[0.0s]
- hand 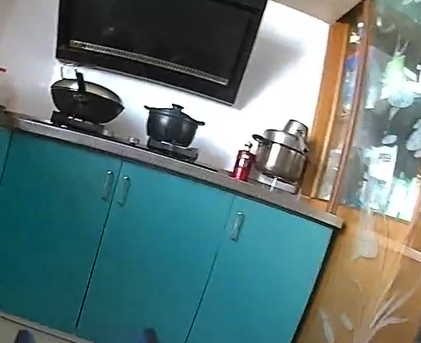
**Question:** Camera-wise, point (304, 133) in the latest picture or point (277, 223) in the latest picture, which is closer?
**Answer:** Point (277, 223) in the latest picture

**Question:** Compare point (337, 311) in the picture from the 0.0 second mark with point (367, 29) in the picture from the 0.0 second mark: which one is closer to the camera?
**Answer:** Point (337, 311) in the picture from the 0.0 second mark

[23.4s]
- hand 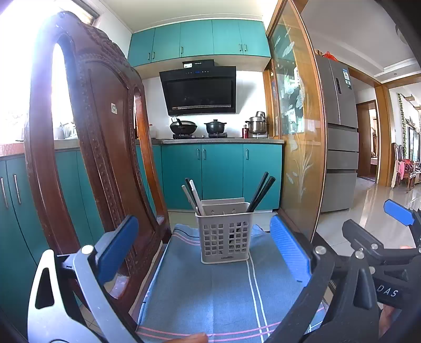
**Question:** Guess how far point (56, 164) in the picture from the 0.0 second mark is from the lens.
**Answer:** 4.4 feet

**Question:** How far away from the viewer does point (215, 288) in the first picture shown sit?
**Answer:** 4.8 feet

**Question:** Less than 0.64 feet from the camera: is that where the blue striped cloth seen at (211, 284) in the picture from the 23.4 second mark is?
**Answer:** No

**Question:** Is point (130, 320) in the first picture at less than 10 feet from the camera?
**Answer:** Yes

